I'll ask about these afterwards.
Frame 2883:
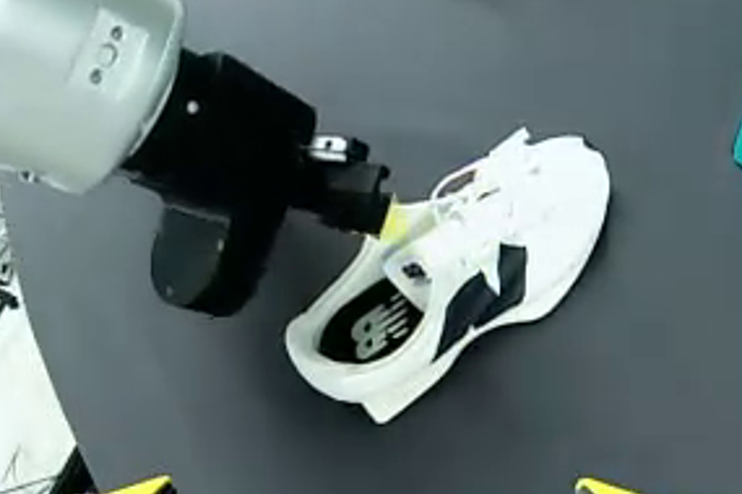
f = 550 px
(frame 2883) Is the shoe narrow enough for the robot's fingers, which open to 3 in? no
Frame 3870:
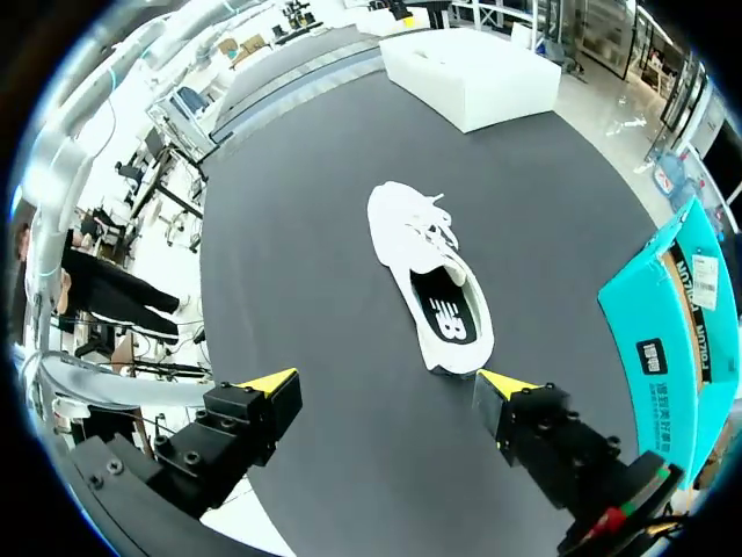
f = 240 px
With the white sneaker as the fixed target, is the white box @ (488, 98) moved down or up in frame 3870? down
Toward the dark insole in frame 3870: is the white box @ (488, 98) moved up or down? down
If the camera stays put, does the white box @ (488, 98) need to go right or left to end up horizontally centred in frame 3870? left
